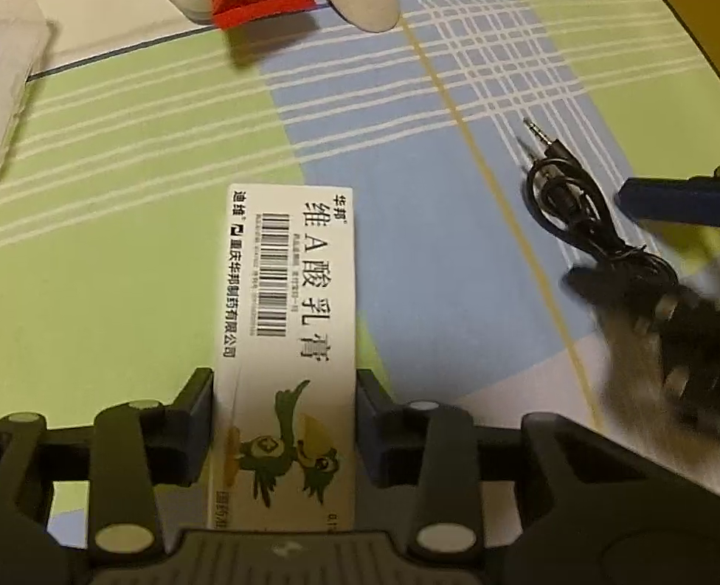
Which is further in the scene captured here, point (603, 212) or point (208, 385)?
point (603, 212)

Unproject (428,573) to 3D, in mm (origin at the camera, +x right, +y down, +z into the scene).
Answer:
(9, 33, 59)

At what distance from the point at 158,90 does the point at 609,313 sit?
0.199 meters

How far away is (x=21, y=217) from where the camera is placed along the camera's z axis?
17.1 cm

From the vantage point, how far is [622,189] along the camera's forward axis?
21.1 cm

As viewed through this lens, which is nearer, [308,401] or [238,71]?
[308,401]

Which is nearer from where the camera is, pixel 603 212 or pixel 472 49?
pixel 603 212

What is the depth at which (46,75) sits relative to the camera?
0.188 metres

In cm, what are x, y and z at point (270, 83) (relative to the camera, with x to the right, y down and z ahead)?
(-3.4, -8.3, 20.5)

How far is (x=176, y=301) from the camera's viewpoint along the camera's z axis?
0.576 feet

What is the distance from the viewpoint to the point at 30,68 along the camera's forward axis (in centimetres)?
18.7

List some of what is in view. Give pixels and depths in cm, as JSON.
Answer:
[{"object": "white medicine box", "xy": [292, 295], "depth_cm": 15.2}]

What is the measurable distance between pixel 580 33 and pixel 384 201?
0.155 metres

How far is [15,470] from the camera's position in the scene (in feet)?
0.229

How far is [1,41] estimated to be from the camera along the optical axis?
187mm

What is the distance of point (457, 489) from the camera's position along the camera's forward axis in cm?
7.7

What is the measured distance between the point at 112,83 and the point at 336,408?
0.504 ft

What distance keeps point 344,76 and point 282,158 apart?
48 mm
